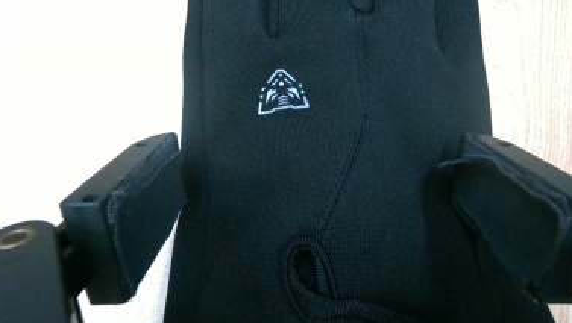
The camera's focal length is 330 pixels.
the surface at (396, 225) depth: 93 millimetres
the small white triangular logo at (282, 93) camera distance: 104 millimetres
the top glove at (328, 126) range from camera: 100 millimetres
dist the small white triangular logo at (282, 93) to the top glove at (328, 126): 18 millimetres
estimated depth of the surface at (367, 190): 95 millimetres
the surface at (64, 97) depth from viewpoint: 119 millimetres
